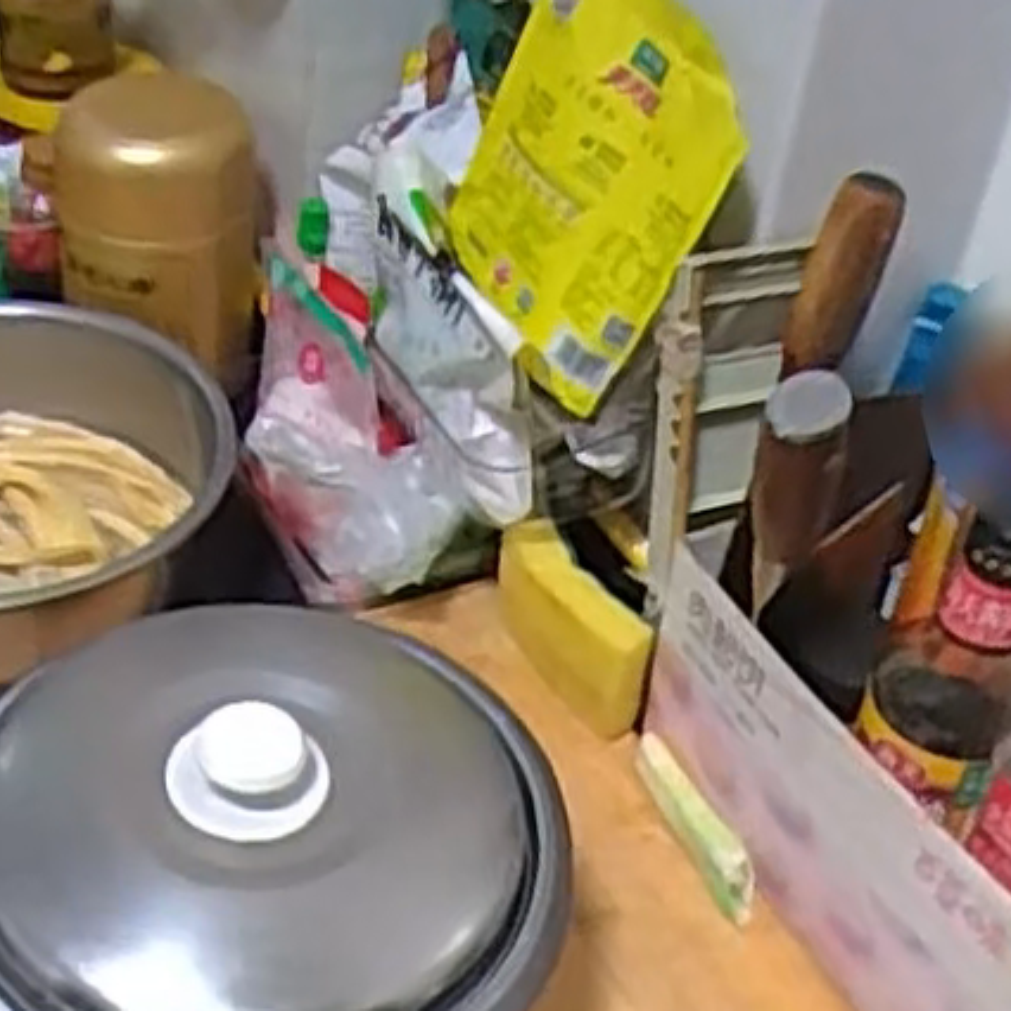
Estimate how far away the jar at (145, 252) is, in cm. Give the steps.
Endpoints: (228, 90), (228, 393)
Actual size ≈ 17.0 cm
Apparent size = 393 − 90 = 303 px
Focal length ≈ 1610 px
Distance = focal length × actual size / apparent size = 1610 × 17.0 / 303 = 90.3 cm
